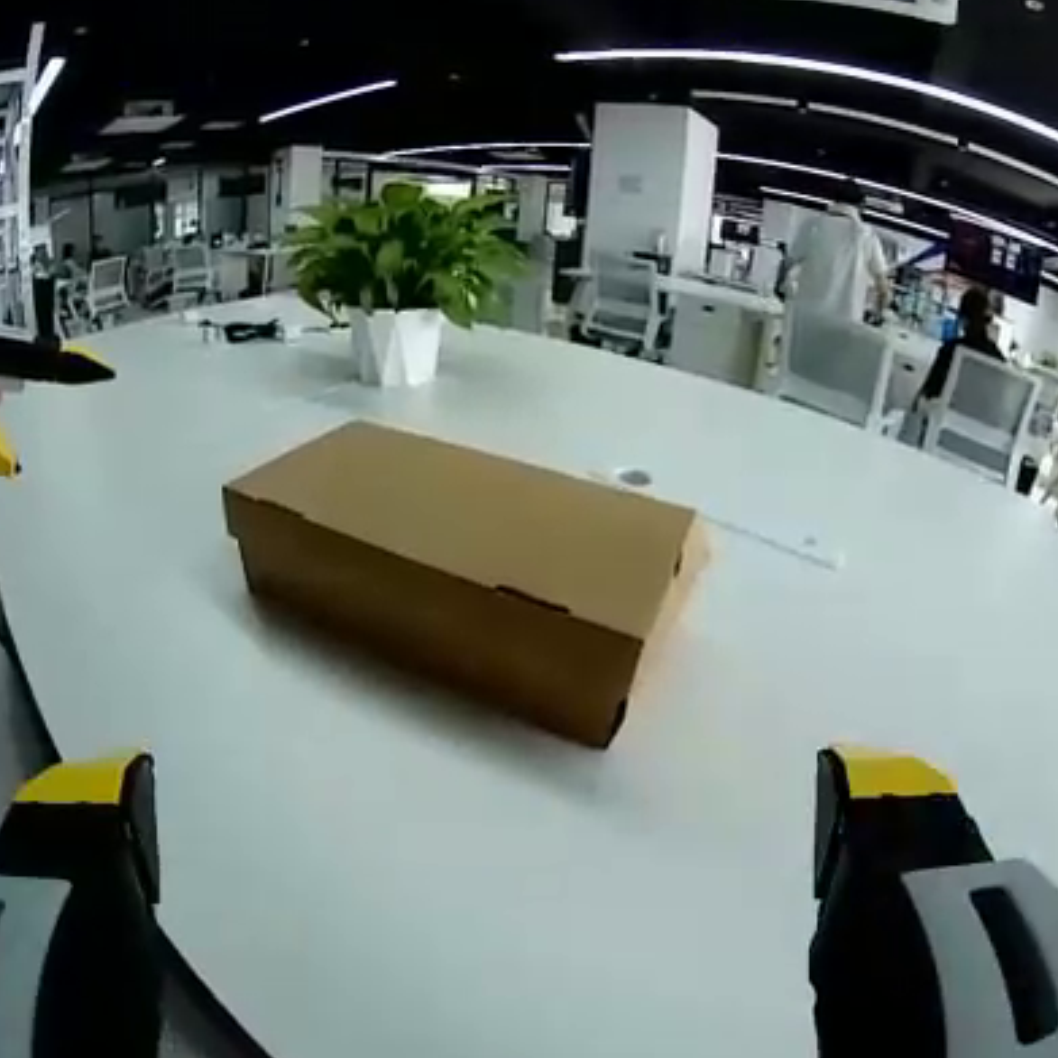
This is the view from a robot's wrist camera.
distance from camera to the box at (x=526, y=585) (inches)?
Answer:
11.7 in.
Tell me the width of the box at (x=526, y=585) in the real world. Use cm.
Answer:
16.4 cm.
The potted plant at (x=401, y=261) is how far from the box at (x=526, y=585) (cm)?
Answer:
62.4 cm.
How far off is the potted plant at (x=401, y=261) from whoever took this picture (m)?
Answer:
0.757 m.
